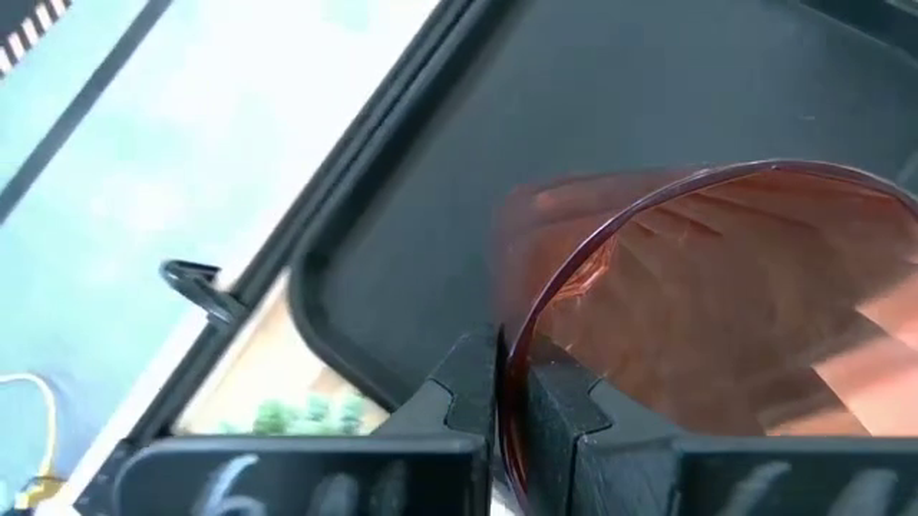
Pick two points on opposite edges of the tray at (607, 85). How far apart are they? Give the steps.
Real span ~ 46.4 cm
Opposite edges: (292, 273), (862, 34)
Apparent span = sqrt((862 - 292)**2 + (273 - 34)**2) = 618 px
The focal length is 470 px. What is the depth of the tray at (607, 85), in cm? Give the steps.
Distance from the camera = focal length * real span / apparent span = 470 * 46.4 / 618 = 35.3 cm
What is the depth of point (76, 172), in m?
1.40
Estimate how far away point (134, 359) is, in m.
1.29
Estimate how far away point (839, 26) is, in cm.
34.8
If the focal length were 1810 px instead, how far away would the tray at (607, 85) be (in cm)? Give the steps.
Distance from the camera = focal length * real span / apparent span = 1810 * 46.4 / 618 = 135.9 cm
